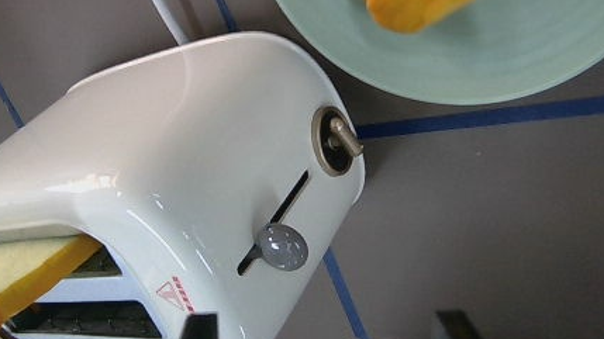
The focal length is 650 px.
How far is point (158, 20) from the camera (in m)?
0.428
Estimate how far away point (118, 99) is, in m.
0.373
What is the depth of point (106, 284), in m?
0.320
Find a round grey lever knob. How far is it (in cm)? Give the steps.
Location: (280, 244)
Edge pixels: (256, 238), (307, 255)
Apparent size = √((307 − 256)² + (255 − 238)²) = 54 px
Real size ≈ 2.4 cm
Depth = focal length × real size ÷ apparent size = 650 × 2.4 ÷ 54 = 28.9 cm
